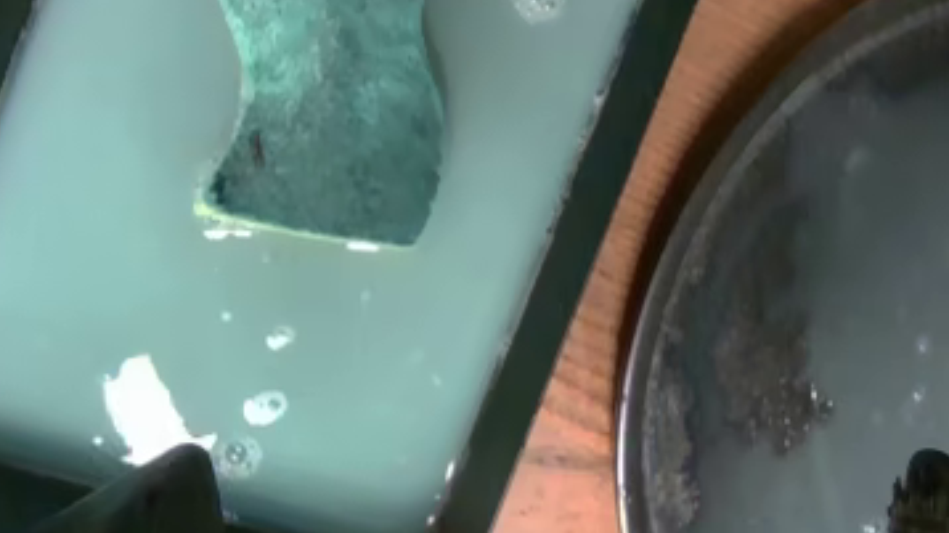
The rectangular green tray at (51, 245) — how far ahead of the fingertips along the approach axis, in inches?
About 6.0 inches.
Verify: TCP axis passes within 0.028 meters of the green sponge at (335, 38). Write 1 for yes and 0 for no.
0
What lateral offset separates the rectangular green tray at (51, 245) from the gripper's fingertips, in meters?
Left: 0.152 meters.
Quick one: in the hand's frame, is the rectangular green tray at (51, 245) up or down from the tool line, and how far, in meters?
Down: 0.056 meters.
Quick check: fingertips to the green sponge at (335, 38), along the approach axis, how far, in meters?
About 0.172 meters.
